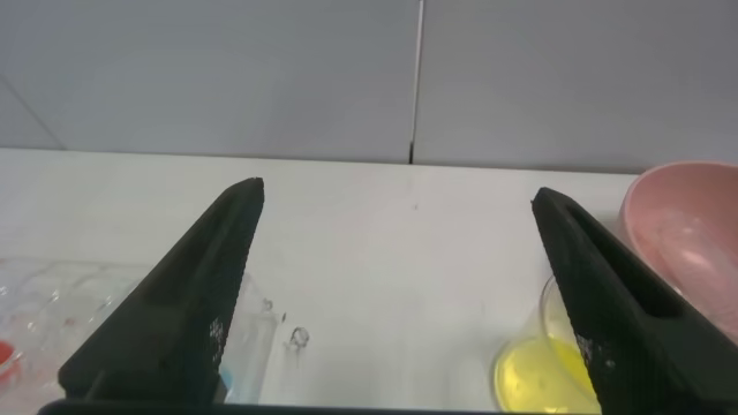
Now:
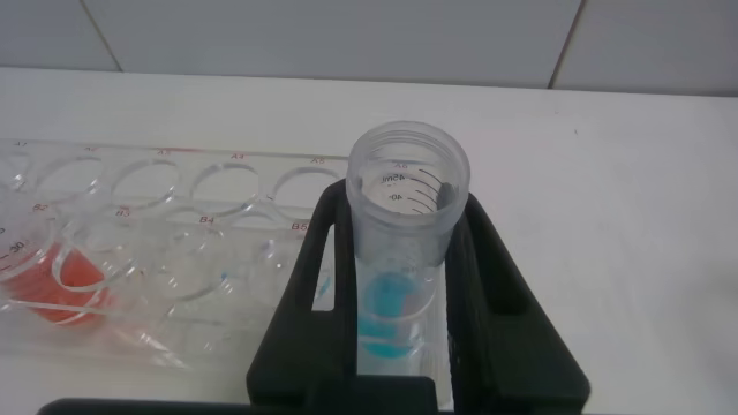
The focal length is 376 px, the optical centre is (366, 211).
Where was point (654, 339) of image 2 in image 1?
[414, 390]
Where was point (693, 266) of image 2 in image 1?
[466, 330]
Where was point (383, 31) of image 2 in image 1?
[266, 123]
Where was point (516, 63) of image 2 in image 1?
[378, 145]
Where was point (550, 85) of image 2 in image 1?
[410, 160]
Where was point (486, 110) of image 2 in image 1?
[353, 184]
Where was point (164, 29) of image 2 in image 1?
[93, 120]
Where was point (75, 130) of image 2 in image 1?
[22, 207]
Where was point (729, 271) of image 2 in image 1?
[490, 333]
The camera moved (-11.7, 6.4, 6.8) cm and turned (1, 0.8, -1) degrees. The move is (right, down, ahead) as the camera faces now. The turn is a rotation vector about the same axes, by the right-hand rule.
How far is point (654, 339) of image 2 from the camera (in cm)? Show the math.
Same point in image 1: (414, 390)
Lens distortion: small
Corrected for the turn = (414, 390) rotated by (-1, -0.8, 1) degrees = (406, 399)
Shift in x = 406 - 654 = -248 px
Pixels from centre = 406 - 366 = 40 px
Depth = (focal length * move right - pixels from centre * move ahead) / shift = (376 * (-11.7) - 40 * 6.8) / (-248) = (-4399.2 - 272) / (-248) = -4671.2 / (-248) = 18.8 cm
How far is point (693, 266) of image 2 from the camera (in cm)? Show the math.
Same point in image 1: (466, 330)
Lens distortion: small
Corrected for the turn = (466, 330) rotated by (-1, -0.8, 1) degrees = (459, 339)
Shift in x = 459 - 693 = -234 px
Pixels from centre = 459 - 366 = 93 px
Depth = (focal length * move right - pixels from centre * move ahead) / shift = (376 * (-11.7) - 93 * 6.8) / (-234) = (-4399.2 - 632.4) / (-234) = -5031.6 / (-234) = 21.5 cm
